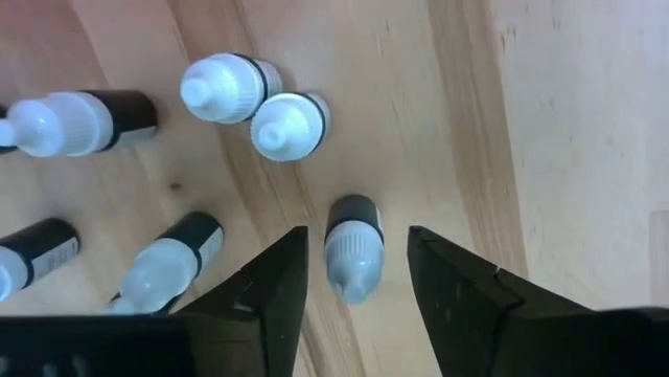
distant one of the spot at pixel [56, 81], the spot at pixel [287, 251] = The spot at pixel [56, 81].
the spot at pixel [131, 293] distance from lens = 9 cm.
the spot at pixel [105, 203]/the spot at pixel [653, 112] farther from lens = The spot at pixel [105, 203].
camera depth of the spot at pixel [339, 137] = 12 cm.
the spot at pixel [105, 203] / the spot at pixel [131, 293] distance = 6 cm.
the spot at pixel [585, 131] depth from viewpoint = 11 cm.
